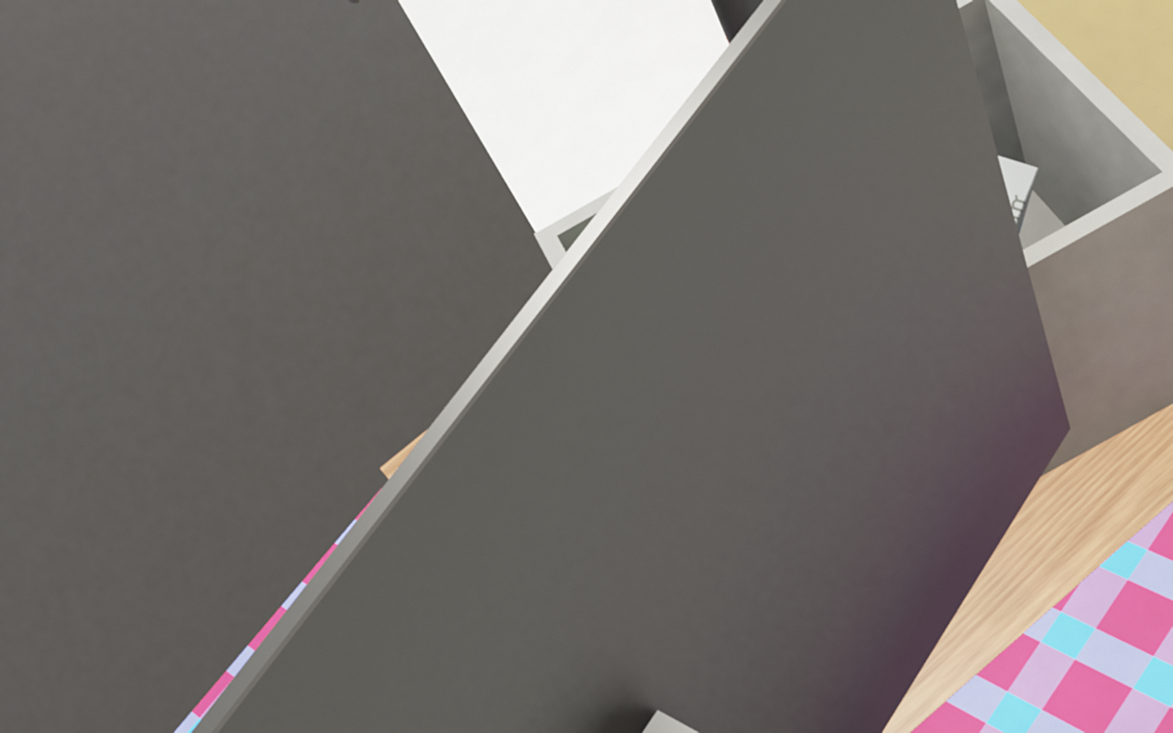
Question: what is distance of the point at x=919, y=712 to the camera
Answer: It's roughly 0.885 m from the lens.

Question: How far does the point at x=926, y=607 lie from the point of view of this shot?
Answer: Roughly 0.776 m from the viewpoint.

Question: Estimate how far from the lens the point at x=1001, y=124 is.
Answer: That's 1.019 m.

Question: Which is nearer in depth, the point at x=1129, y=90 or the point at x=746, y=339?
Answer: It looks like the point at x=746, y=339 is nearer.

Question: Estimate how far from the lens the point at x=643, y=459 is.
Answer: Estimated at 0.566 m.

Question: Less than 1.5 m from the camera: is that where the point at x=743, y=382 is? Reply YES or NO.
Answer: YES.

